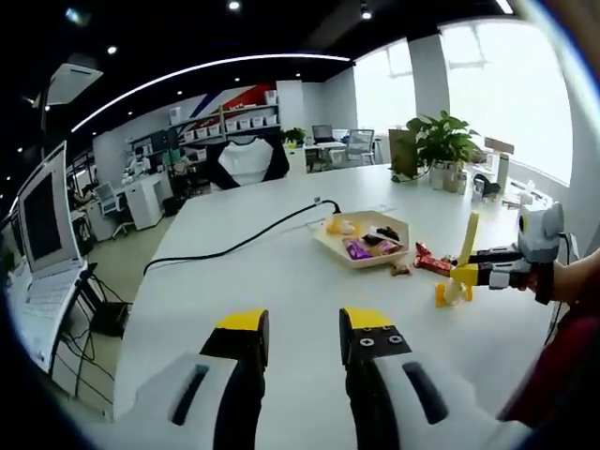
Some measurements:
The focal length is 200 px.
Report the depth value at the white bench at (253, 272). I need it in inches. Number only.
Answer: 14.4
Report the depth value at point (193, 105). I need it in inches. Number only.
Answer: 148.0
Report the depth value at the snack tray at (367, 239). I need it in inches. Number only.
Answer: 16.0
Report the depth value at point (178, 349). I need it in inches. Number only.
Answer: 7.9
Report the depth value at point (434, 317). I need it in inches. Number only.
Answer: 8.8
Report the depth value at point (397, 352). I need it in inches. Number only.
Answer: 2.5
